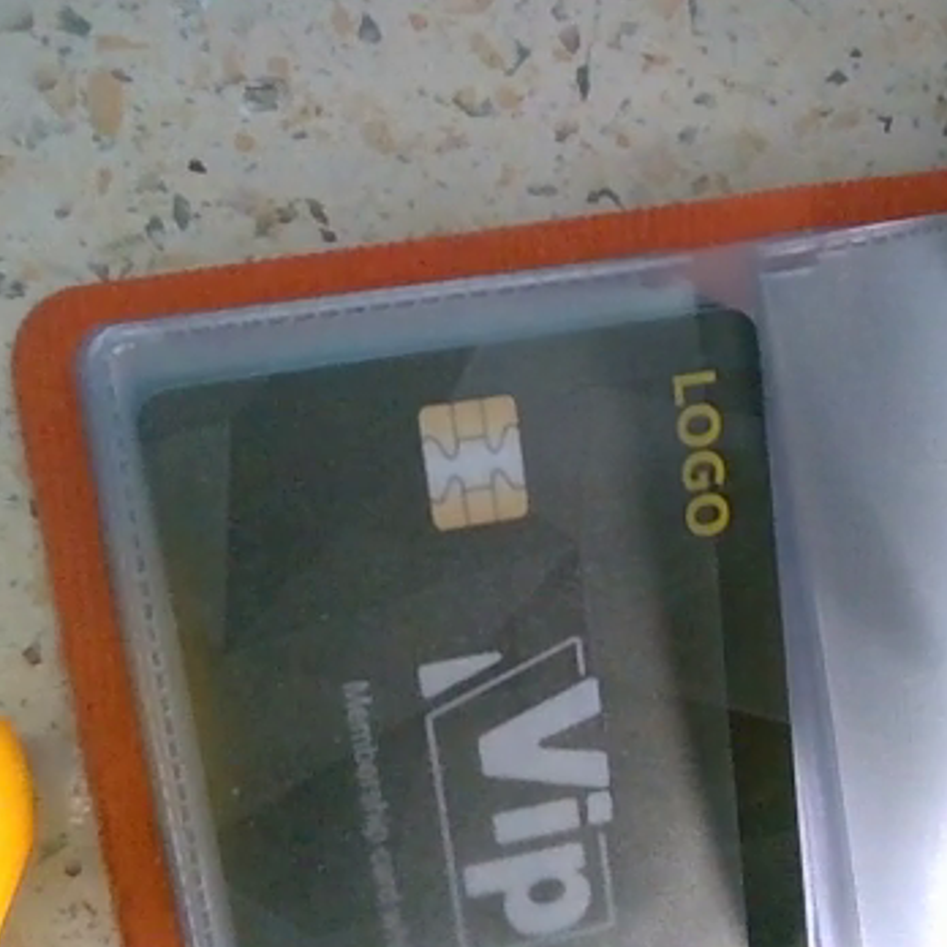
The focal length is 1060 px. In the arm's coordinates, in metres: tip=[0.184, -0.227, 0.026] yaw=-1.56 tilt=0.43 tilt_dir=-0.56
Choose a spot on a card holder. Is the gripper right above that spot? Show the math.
Card holder: at (72, 559)
Going straight down, the gripper lands at: (522, 730)
Error right in the picture ≈ -0.041 m
Error up in the picture ≈ 0.018 m
Picture right, in the arm's axes = (cos(yaw), sin(yaw)) = (cos(-1.56), sin(-1.56)) = (0.011, -1.000)
Picture up, in the arm's axes = (-sin(yaw), cos(yaw)) = (1.000, 0.011)
Move = error right × picture right + error up × picture up = -0.041 × (0.011, -1.000) + 0.018 × (1.000, 0.011) = (0.018, 0.041) m
New position = tip + move = (0.184, -0.227) + (0.018, 0.041) = (0.202, -0.186) m
Length of the move = √(0.018² + 0.041²) = 0.045 m
Lined up (within 0.02 m)? 0.045 ≥ 0.02, so no
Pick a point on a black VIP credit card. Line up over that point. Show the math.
Black VIP credit card: at (480, 668)
Going straight down, the gripper lands at: (522, 730)
Error right in the picture ≈ -0.004 m
Error up in the picture ≈ 0.007 m
Picture right, in the arm's axes = (cos(yaw), sin(yaw)) = (cos(-1.56), sin(-1.56)) = (0.011, -1.000)
Picture up, in the arm's axes = (-sin(yaw), cos(yaw)) = (1.000, 0.011)
Move = error right × picture right + error up × picture up = -0.004 × (0.011, -1.000) + 0.007 × (1.000, 0.011) = (0.007, 0.004) m
New position = tip + move = (0.184, -0.227) + (0.007, 0.004) = (0.191, -0.223) m
Length of the move = √(0.007² + 0.004²) = 0.008 m
Lined up before moving (within 0.02 m)? 0.008 < 0.02, so yes
